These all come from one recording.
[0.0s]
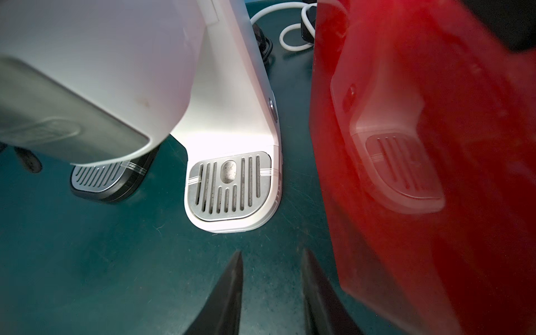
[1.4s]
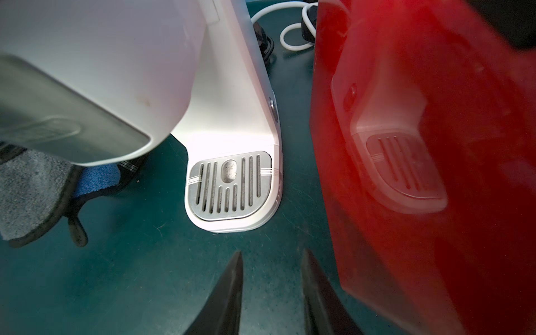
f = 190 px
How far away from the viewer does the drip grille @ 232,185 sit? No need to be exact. The distance between the lens and the drip grille @ 232,185 is 217 mm.
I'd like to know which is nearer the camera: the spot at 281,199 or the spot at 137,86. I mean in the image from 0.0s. The spot at 281,199 and the spot at 137,86 differ in depth, and the closer of them is the spot at 137,86.
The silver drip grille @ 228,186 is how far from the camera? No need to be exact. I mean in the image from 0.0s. The estimated depth of the silver drip grille @ 228,186 from the camera is 218 mm.
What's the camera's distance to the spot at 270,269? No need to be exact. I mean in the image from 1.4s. The depth at the spot at 270,269 is 191 mm.
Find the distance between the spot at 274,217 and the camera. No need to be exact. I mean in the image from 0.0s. Judging by eye, the spot at 274,217 is 213 mm from the camera.
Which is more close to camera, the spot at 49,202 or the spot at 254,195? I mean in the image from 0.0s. Between the spot at 49,202 and the spot at 254,195, the one that comes first in depth is the spot at 254,195.
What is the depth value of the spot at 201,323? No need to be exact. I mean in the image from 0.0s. The distance from the camera to the spot at 201,323 is 62 mm.
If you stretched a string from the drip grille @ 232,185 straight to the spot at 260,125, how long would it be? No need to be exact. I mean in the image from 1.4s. Taking depth into account, the drip grille @ 232,185 and the spot at 260,125 are 72 mm apart.
